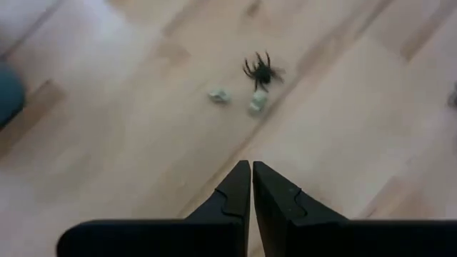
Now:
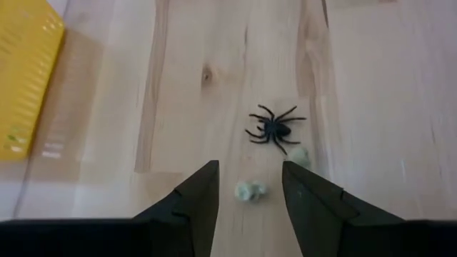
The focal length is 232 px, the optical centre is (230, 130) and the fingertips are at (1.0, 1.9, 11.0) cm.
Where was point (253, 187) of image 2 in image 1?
[221, 92]
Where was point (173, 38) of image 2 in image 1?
out of view
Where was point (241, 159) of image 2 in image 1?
[229, 75]
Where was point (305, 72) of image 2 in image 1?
[311, 57]
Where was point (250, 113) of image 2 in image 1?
[257, 51]
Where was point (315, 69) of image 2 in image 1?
[319, 59]
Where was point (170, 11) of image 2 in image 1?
out of view
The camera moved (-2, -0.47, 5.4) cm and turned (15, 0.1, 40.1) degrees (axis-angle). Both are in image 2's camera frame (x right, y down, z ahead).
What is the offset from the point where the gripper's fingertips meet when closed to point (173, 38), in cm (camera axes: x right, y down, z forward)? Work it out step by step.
Same point in image 1: out of view, so can't triangulate
Estimated depth ≈ 17.9 cm
Right of the camera = (x − centre x) × depth / focal length = (173 − 230) × 17.9 / 232 = -4.4 cm
Down from the camera = (y − centre y) × depth / focal length = (38 − 130) × 17.9 / 232 = -7.1 cm
From the fingertips = (right, down, depth) − fingertips = (-4.4, -7.1, 17.9) − (1.0, 1.9, 11.0) = (-5.4, -9.0, 6.9) cm
Between the fingers? no
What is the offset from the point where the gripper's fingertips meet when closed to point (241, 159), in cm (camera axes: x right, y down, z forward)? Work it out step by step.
Same point in image 1: (229, 75)
Lens distortion: small
Corrected for the turn = (229, 75) rotated by (-15, -0.1, -40.1) degrees = (214, 145)
Parallax in x = 214 − 241 = -27 px
Pixels from centre = 214 − 230 = -16 px
Depth = (focal length × move right − pixels from centre × move ahead) / parallax = (232 × (-2) − (-16) × 5.4) / (-27) = (-464 − (-86.4)) / (-27) = -377.6 / (-27) = 14.0 cm
Right of the camera = (x − centre x) × depth / focal length = (241 − 230) × 14.0 / 232 = 0.7 cm
Down from the camera = (y − centre y) × depth / focal length = (159 − 130) × 14.0 / 232 = 1.8 cm
From the fingertips = (right, down, depth) − fingertips = (0.7, 1.8, 14.0) − (1.0, 1.9, 11.0) = (-0.3, -0.1, 3.0) cm
Between the fingers? no
